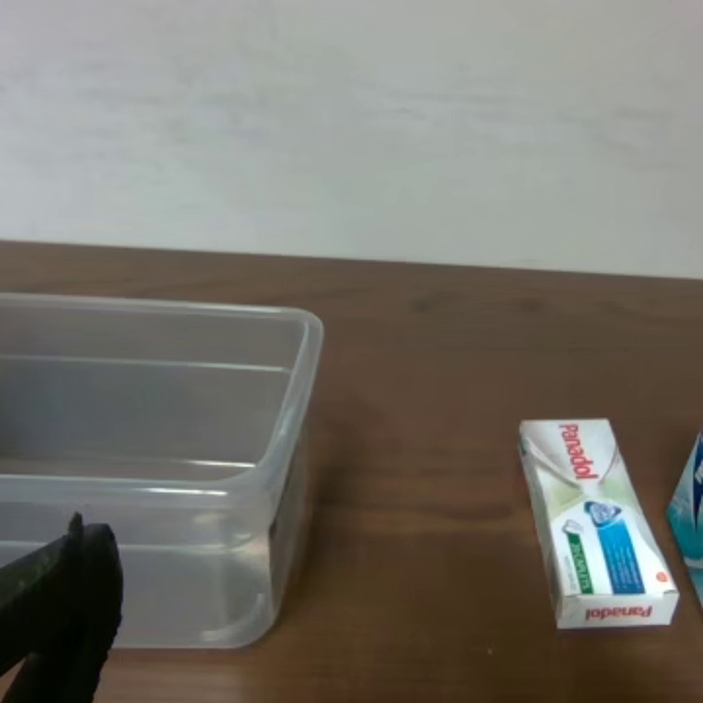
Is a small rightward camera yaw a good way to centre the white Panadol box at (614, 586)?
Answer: Yes
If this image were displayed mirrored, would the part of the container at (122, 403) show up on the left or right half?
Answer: Right
